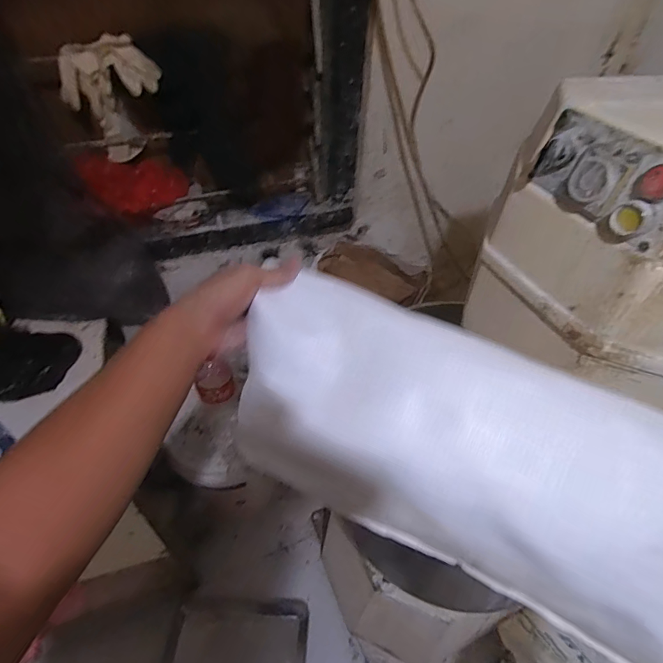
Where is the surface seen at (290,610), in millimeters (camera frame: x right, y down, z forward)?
(-103, 699, 1040)

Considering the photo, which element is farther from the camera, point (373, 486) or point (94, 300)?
point (94, 300)

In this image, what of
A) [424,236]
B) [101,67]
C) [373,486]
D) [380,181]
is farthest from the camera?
[424,236]

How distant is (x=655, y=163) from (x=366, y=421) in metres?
0.324

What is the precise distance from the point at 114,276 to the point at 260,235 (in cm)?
33.2

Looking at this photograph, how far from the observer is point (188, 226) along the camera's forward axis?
92.9cm

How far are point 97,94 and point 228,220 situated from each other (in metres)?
0.331

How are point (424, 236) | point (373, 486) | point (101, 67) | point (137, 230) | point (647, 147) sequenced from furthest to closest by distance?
point (424, 236), point (137, 230), point (101, 67), point (647, 147), point (373, 486)

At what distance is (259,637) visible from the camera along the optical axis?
1.007 m

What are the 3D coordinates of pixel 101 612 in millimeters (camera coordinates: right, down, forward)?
(-566, 691, 1020)

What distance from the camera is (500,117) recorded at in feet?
3.295

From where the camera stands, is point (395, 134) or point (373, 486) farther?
point (395, 134)

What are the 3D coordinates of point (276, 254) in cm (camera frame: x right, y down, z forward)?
(-13.6, -18.9, 101.8)

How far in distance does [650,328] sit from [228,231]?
79.9 cm

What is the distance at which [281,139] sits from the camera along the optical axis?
0.945 meters

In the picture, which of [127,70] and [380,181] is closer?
[127,70]

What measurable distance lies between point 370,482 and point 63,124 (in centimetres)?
85.5

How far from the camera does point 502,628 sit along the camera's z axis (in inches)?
39.01

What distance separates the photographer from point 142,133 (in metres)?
0.836

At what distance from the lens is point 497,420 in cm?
29.3

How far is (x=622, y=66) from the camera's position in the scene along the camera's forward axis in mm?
1060

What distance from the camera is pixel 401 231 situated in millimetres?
1123

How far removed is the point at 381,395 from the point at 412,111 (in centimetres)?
78.0
